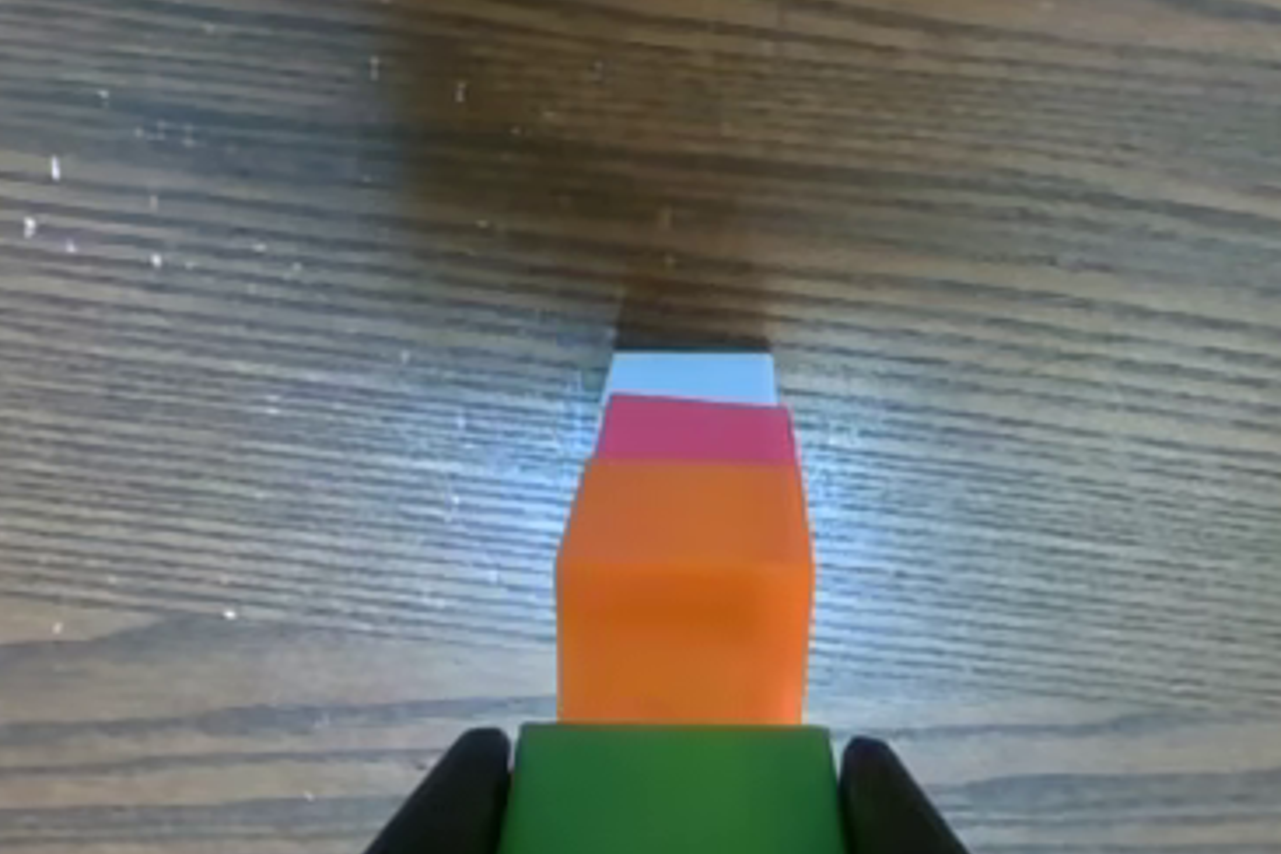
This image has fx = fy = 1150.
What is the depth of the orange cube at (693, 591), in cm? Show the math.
Actual size ≈ 2.6 cm
Edge pixels: (558, 591), (810, 591)
Apparent size = 810 - 558 = 252 px
Depth = focal length * actual size / apparent size = 1150 * 2.6 / 252 = 11.9 cm
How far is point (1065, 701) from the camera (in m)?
0.21
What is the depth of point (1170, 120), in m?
0.17
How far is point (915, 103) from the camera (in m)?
0.17
